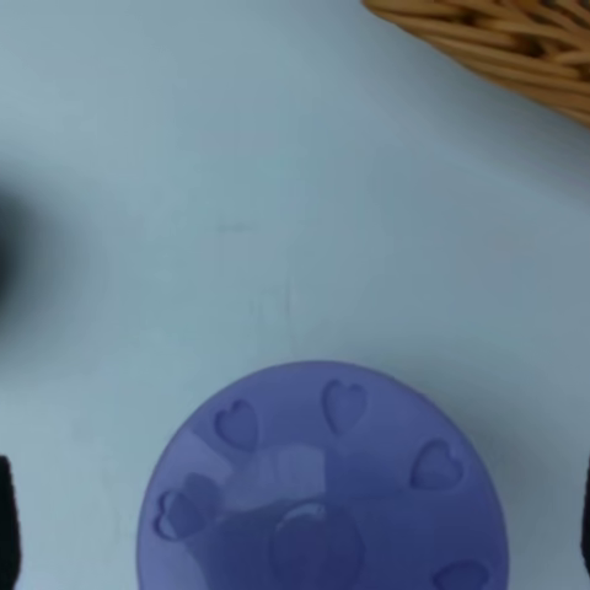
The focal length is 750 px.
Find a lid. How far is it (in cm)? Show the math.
Position in the image: (320, 486)
Edge pixels: (151, 475), (488, 475)
Apparent size = 488 − 151 = 337 px
Real size ≈ 7.1 cm
Distance = focal length × real size / apparent size = 750 × 7.1 / 337 = 15.8 cm
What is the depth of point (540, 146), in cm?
22.4
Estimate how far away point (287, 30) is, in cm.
23.7
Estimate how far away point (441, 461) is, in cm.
15.6
